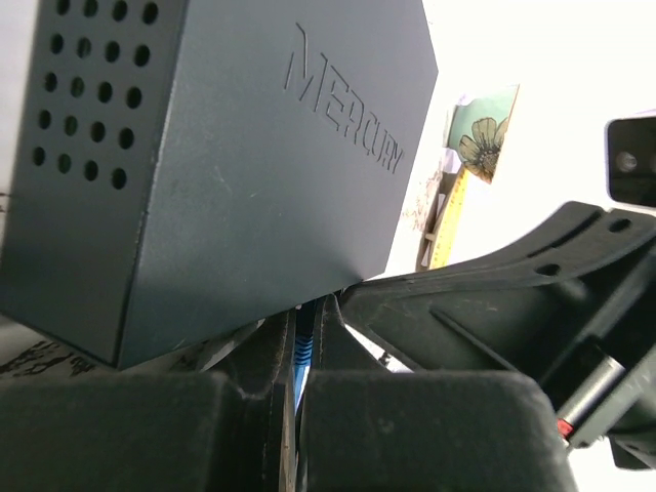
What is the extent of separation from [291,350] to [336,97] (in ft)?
0.193

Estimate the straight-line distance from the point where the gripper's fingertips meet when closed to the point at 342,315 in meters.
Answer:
0.013

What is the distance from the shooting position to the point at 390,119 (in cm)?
13.3

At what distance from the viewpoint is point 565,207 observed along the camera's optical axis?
0.182m

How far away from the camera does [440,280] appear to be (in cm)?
15.7

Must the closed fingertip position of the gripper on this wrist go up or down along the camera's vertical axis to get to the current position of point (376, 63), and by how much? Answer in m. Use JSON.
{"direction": "up", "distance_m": 0.069}

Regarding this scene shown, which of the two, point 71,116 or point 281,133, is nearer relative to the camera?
point 71,116

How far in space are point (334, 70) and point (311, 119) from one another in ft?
0.043

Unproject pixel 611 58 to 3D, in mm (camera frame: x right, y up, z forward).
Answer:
(413, 283, 585)

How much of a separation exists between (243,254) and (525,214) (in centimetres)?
67.7

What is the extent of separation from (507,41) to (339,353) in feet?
2.306

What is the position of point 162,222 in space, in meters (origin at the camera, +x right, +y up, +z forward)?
(-0.022, 0.004, 0.052)

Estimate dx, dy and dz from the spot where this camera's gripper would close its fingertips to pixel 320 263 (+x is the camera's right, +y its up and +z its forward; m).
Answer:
(0.003, 0.015, -0.037)

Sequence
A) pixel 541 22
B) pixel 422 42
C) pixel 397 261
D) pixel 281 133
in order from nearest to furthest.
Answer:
pixel 281 133
pixel 422 42
pixel 397 261
pixel 541 22

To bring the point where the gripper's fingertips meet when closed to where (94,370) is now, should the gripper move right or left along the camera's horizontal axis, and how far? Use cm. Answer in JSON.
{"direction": "left", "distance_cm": 4.0}

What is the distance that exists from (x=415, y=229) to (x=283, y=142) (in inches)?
14.52

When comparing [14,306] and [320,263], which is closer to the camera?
[14,306]

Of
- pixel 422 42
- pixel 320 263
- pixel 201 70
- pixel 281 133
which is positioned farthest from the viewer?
pixel 422 42

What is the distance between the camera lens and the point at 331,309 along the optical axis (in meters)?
0.122

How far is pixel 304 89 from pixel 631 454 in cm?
22.2

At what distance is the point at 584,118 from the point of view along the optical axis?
60.7 cm

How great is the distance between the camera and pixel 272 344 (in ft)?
0.307

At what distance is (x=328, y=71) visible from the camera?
0.083 m

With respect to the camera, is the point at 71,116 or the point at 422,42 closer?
the point at 71,116

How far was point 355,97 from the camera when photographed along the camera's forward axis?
0.101 meters

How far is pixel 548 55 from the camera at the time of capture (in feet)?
2.007

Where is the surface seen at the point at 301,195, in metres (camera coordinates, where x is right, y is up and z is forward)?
(-0.006, 0.012, 0.088)
